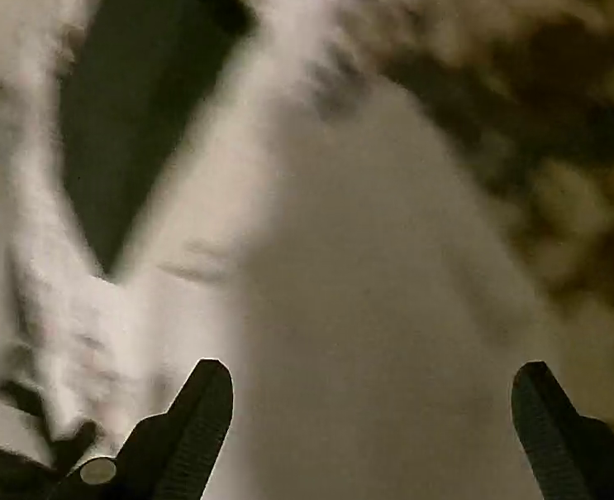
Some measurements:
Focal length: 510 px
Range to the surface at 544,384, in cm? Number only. 8.8
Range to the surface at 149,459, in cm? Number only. 8.1
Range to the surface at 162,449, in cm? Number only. 8.3
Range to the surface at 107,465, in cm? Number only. 7.8
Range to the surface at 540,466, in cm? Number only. 8.3
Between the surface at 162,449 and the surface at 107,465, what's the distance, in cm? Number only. 1.1
